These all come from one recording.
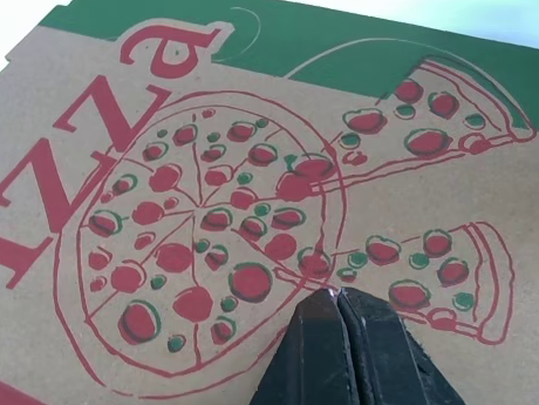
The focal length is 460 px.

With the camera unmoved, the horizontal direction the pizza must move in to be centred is left.
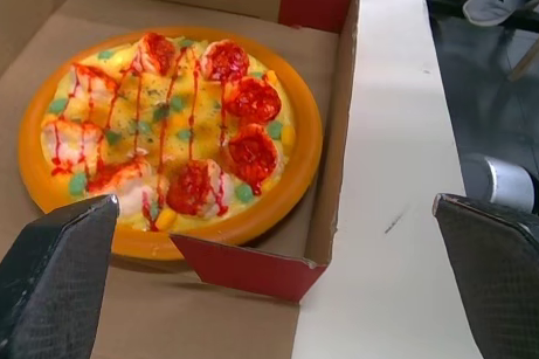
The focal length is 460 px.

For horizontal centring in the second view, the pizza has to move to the right.
